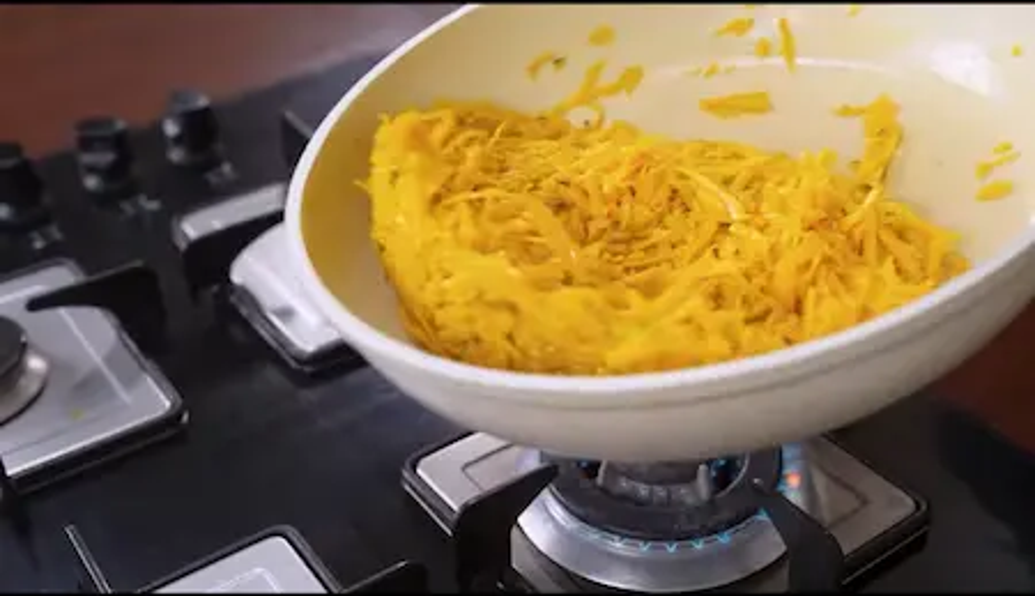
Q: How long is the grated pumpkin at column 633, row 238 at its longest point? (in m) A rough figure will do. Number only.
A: 0.24
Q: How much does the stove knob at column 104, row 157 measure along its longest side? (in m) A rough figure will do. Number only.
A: 0.04
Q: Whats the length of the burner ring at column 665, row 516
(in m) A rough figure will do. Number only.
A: 0.09
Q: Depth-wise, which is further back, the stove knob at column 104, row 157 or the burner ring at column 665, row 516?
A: stove knob
